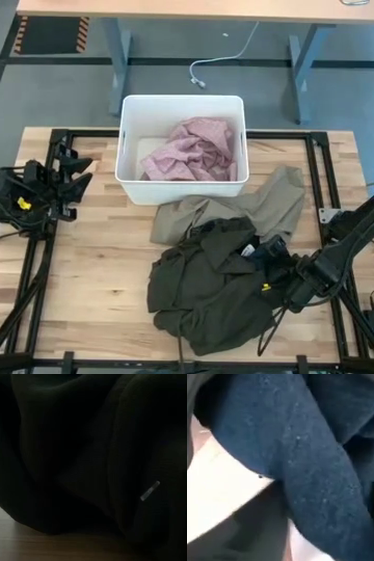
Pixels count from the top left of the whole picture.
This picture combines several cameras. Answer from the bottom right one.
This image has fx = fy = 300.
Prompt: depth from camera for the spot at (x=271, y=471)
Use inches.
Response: 3.7 inches.

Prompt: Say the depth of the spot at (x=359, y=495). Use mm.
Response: 91 millimetres.

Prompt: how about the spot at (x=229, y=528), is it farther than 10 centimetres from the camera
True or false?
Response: False.

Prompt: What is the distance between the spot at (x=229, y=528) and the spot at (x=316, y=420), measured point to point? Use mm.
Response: 40 millimetres.

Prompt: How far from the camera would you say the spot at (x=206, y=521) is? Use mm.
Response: 189 millimetres.

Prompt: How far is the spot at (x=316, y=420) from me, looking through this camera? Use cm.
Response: 8.7 centimetres.

